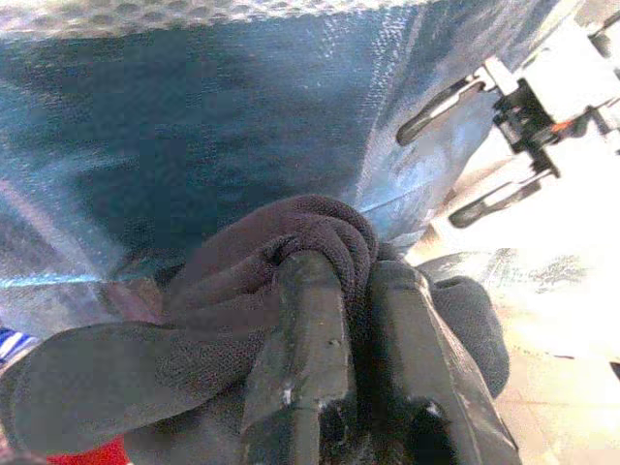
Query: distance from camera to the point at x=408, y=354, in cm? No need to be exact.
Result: 6 cm.
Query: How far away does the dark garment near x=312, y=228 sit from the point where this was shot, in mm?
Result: 97 mm.
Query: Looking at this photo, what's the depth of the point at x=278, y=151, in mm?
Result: 297 mm.
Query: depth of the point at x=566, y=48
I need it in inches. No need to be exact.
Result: 8 in.
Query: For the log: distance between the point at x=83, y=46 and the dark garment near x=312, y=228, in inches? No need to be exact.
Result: 5 in.
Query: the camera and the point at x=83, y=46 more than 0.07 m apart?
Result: Yes.
